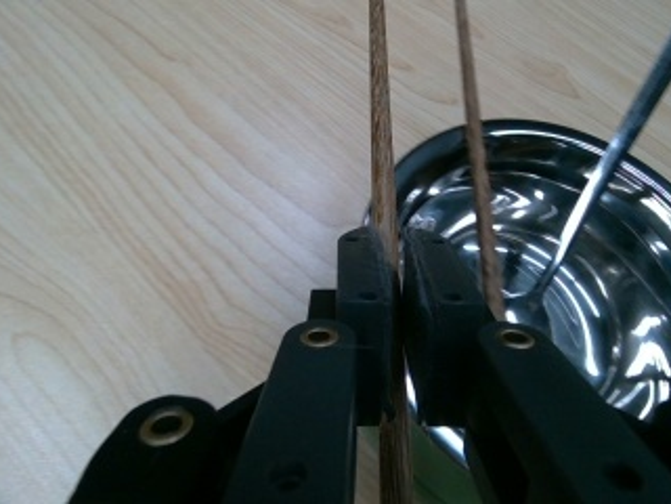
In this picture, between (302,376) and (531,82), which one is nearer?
(302,376)

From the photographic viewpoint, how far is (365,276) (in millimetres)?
87

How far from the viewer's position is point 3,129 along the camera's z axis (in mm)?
210

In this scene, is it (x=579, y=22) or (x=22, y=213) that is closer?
(x=22, y=213)

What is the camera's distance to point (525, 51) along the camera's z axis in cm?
27.0

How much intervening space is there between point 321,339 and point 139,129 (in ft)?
0.602

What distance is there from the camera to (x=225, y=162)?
0.213 metres

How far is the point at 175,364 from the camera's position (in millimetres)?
171

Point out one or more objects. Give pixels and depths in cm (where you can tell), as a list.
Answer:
- steel bowl [642,316]: 16.9 cm
- chopstick [378,158]

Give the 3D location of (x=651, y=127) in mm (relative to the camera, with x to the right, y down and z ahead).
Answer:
(182, -72, 254)

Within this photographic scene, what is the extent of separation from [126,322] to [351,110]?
146 mm

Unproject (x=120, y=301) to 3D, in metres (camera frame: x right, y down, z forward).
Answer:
(-0.083, 0.019, 0.180)

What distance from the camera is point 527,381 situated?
62 millimetres

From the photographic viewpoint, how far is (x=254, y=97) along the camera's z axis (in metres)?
0.233

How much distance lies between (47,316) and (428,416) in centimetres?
15.6

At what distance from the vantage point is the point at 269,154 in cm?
21.8

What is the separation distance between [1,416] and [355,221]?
0.491 feet

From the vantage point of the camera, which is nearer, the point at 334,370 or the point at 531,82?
the point at 334,370
